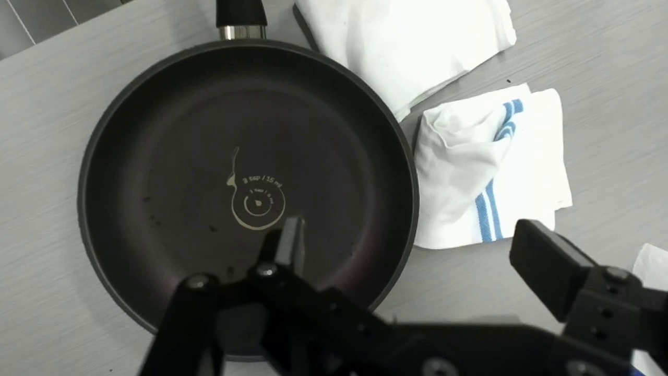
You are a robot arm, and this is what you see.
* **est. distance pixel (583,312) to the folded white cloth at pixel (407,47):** 328 mm
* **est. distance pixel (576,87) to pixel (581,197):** 130 mm
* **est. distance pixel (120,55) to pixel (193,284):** 353 mm
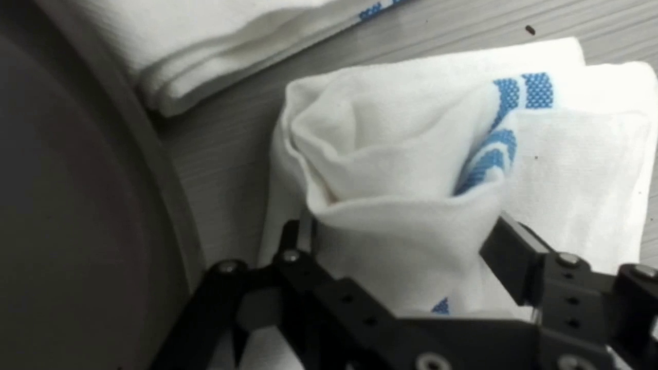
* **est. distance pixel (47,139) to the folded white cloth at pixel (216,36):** 92 mm
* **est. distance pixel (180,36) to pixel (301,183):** 64 mm
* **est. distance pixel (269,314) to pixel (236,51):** 93 mm
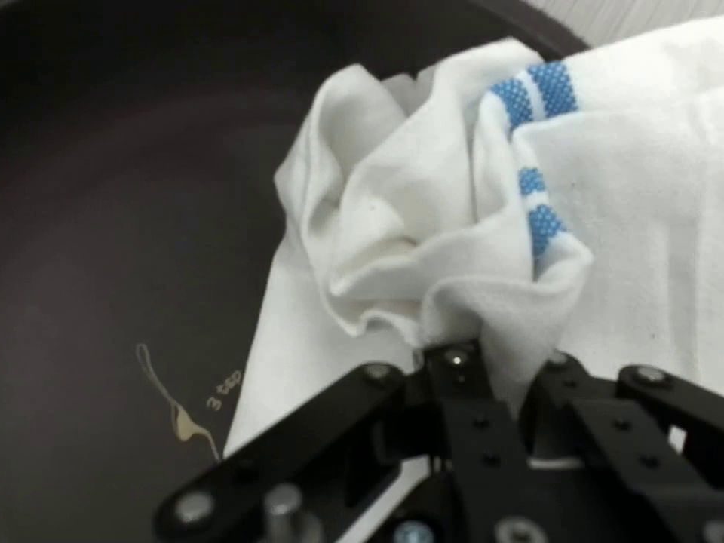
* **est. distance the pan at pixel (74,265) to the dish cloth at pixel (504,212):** 156 mm
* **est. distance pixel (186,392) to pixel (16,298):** 71 mm
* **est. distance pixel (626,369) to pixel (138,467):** 185 mm
